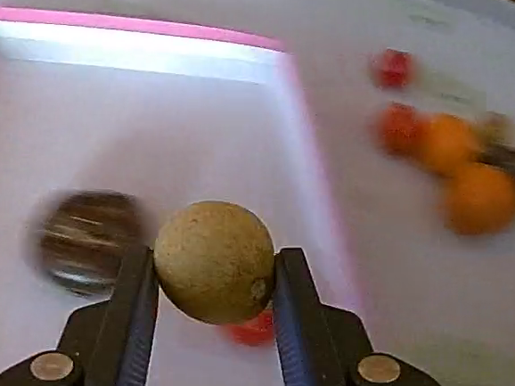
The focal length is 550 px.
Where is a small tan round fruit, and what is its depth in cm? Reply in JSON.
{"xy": [213, 250], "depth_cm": 10.5}
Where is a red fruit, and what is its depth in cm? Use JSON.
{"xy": [391, 69], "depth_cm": 34.1}
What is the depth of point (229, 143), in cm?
27.5
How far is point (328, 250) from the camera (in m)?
0.219
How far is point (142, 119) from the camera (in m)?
0.273
